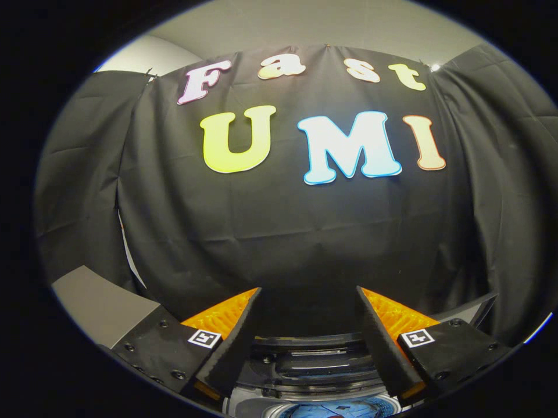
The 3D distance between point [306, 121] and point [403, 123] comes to 40.7 cm.
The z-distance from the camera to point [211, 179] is 69.2 cm.
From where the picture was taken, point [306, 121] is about 63.0 cm away.
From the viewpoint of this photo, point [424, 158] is 57.0 cm away.
